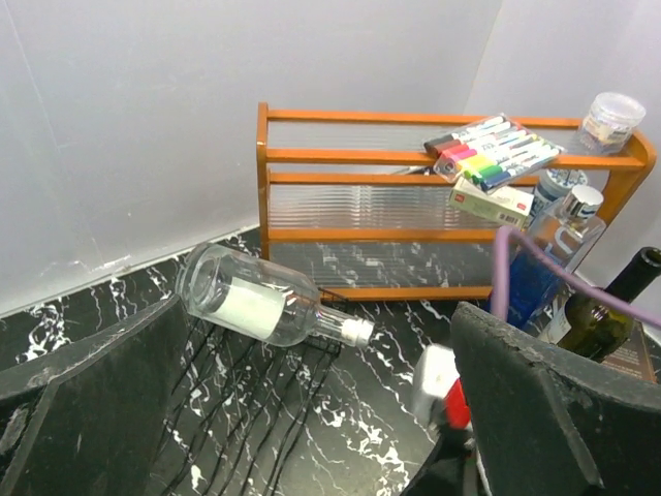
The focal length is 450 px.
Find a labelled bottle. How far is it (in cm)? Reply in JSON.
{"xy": [241, 291], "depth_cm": 52.9}
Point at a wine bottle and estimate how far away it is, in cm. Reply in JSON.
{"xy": [590, 330], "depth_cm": 51.1}
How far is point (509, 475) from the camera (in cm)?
10.1
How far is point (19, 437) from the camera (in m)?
0.07
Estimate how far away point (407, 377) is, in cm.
65.7
